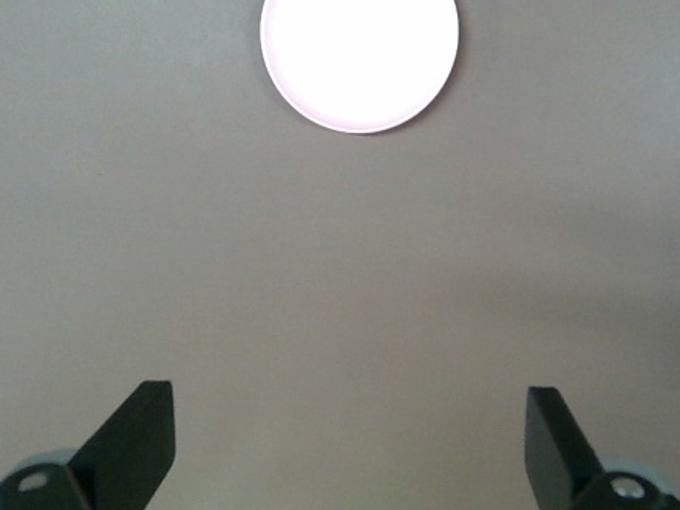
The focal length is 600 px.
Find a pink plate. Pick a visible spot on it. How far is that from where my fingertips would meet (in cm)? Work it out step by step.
Where the fingertips would meet: pixel (350, 421), depth ≈ 16.4 cm
Pink plate: pixel (360, 19), depth ≈ 60.7 cm
Ahead = object depth - fingertip depth = 60.7 - 16.4 = 44.3 cm
Right of the fingertips ≈ -1.7 cm
Down from the fingertips ≈ -24.0 cm
Distance = √(ahead² + right² + down²) = √(44.3² + (-1.7)² + (-24.0)²) = 50.4 cm
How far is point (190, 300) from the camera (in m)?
0.68
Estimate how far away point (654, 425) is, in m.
0.67
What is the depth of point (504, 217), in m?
0.64
